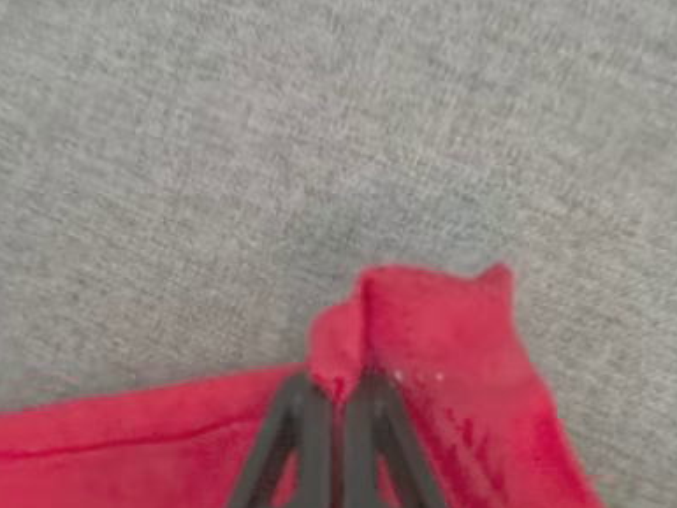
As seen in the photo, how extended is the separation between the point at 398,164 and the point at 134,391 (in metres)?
0.058

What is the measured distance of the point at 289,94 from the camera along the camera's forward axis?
0.479 ft

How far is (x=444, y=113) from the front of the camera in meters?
0.144

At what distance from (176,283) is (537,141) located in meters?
0.064

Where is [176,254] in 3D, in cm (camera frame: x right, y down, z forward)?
(-2.7, 0.0, 14.5)

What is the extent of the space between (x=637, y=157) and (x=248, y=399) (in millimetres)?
73

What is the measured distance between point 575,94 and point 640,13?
17 millimetres

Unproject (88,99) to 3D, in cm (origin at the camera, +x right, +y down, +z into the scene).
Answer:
(-4.3, -2.7, 14.9)

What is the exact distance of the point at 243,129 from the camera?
0.479 feet

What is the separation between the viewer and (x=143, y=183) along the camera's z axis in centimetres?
14.6

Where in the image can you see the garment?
(421, 320)

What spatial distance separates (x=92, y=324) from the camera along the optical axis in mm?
145

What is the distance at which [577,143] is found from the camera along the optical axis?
142 millimetres

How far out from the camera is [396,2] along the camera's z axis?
0.146 metres

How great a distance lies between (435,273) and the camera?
132 millimetres
